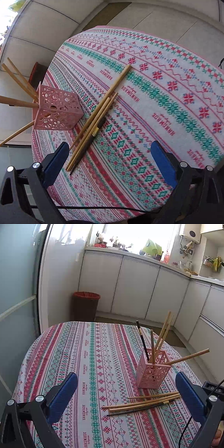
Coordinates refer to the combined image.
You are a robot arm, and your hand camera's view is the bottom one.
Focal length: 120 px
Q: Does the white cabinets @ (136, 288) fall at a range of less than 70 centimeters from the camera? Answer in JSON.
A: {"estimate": false}
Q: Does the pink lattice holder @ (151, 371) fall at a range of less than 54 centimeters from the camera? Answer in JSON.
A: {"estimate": true}
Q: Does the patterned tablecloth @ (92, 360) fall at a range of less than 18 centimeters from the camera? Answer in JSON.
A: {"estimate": false}
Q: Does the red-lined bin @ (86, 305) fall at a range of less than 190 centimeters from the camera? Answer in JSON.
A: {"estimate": true}
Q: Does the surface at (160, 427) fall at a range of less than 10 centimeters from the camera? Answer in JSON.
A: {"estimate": false}
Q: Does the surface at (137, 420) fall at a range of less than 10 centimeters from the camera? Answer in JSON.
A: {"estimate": false}
